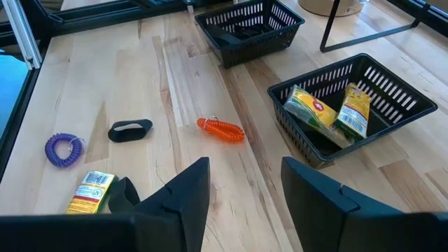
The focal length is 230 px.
Scanning the image like a line of Arabic text, which would you come to first, the orange coil located at x=229, y=132 or the yellow packet located at x=86, y=202? Return JSON.

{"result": "the orange coil"}

If the arm swaps the places of the orange coil located at x=229, y=132 and the yellow packet located at x=86, y=202, which way does the yellow packet located at x=86, y=202 travel in the image, right or left? Return JSON.

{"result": "right"}

